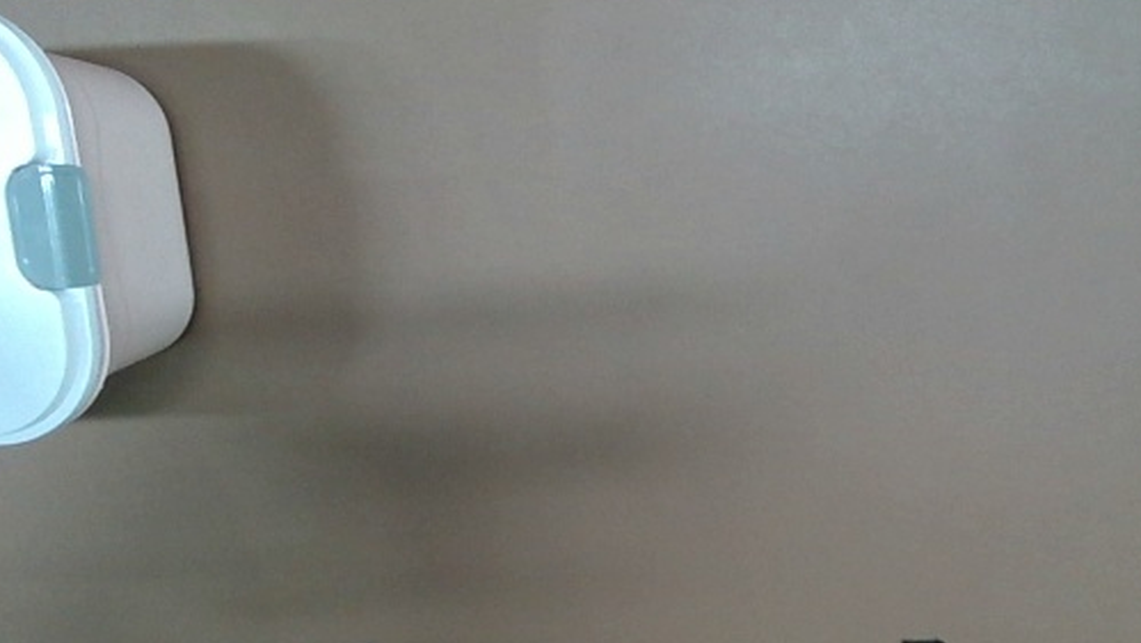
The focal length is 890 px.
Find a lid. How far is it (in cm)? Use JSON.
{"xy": [33, 275], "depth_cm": 46.2}
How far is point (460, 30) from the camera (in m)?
0.582
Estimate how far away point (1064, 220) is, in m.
0.591
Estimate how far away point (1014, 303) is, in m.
0.604
